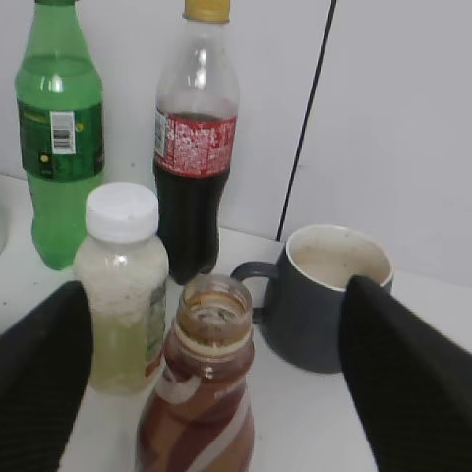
Projected onto the approach axis, the distance from the fingertips to the bottle seen at (59, 83) comes to 24.4 centimetres.
Right now, the cup seen at (322, 256) is 26.9 centimetres from the gripper tips.
Measured sideways from the fingers, the position of the bottle seen at (59, 83) is 10.5 centimetres to the left.
